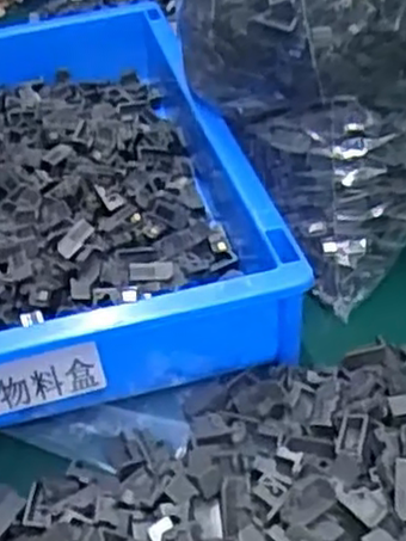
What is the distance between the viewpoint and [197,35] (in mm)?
391

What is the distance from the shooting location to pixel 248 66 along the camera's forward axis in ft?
1.26

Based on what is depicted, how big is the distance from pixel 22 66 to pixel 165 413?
0.996ft

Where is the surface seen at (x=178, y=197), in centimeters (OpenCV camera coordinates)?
(-1.4, -4.1, 44.8)

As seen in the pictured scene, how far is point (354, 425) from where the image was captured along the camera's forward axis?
335mm

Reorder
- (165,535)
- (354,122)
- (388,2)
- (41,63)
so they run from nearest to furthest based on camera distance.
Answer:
(165,535)
(388,2)
(354,122)
(41,63)

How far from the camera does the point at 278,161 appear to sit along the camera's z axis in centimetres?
41.3

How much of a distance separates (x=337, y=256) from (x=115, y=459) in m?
0.15

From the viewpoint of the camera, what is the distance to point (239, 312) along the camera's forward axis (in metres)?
0.33

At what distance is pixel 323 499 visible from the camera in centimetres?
31.0

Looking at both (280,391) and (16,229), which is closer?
(280,391)

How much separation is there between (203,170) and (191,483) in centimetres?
21.1

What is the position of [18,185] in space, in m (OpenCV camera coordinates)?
(-0.103, -0.047, 0.444)

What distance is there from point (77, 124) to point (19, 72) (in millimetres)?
109

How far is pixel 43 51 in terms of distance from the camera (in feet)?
1.81

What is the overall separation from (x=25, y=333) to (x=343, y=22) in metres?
0.20

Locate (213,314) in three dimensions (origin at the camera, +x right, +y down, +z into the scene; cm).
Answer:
(0.4, 1.8, 32.8)

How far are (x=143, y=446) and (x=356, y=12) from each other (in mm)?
209

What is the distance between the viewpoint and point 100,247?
1.345ft

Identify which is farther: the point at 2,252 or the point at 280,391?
the point at 2,252

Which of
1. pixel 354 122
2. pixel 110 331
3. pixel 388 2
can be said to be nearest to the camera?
pixel 110 331

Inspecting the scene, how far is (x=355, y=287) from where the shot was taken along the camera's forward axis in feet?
1.34

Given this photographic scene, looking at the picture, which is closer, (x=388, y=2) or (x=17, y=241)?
(x=388, y=2)
